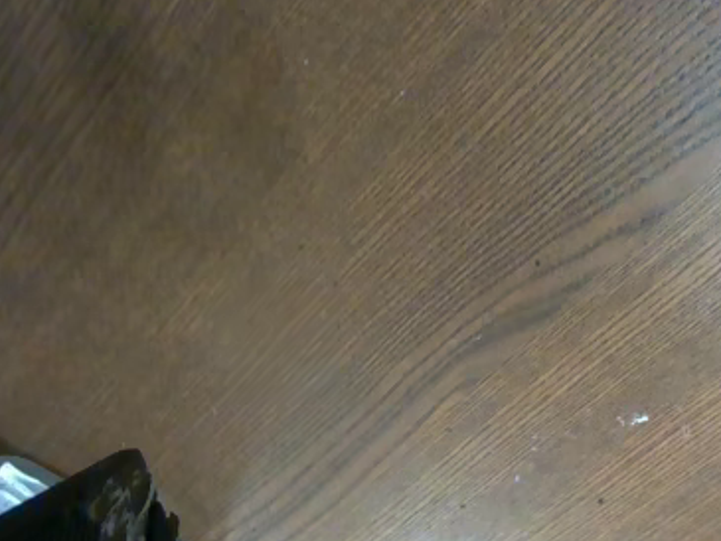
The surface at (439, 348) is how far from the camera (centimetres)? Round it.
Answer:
25 centimetres, roughly.
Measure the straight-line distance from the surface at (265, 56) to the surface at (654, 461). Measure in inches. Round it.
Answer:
About 9 inches apart.
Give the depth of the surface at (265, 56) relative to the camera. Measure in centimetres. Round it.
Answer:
It's 22 centimetres away.
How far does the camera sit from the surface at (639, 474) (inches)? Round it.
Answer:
The surface at (639, 474) sits about 10 inches away.
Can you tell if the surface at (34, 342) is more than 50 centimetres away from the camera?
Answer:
no
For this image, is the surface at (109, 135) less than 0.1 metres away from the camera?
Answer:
no
